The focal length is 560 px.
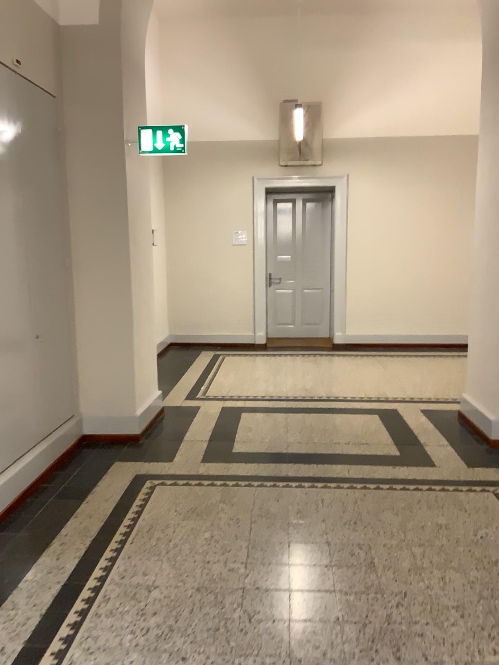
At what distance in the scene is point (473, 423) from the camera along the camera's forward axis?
4.52 metres

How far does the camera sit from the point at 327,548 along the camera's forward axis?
9.02ft

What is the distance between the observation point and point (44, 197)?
3.63 meters

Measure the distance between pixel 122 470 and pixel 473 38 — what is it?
465cm

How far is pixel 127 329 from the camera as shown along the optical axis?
4.30 m

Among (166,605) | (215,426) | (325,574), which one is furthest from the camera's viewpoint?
(215,426)

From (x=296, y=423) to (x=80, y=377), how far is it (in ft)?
5.81

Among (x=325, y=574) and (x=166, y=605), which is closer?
(x=166, y=605)

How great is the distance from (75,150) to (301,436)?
2.70m

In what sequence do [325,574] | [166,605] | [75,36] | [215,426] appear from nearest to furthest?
[166,605] < [325,574] < [75,36] < [215,426]

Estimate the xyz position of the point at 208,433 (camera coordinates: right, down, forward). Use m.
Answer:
(-0.34, 0.82, 4.40)

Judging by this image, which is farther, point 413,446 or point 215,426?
point 215,426

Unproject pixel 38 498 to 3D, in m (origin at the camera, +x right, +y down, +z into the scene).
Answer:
(-1.25, 1.00, 3.29)

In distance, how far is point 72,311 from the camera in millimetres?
4117

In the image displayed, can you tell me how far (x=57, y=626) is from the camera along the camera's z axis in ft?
7.18

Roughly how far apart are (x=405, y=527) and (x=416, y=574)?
0.43 meters

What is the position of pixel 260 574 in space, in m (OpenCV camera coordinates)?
(0.04, 1.11, 2.54)

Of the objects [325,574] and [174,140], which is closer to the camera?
[325,574]

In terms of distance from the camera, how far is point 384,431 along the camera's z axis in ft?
14.5

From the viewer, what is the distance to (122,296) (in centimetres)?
425

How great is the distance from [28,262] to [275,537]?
7.06 ft

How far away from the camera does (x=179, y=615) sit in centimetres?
225

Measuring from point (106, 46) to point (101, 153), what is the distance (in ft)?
2.48
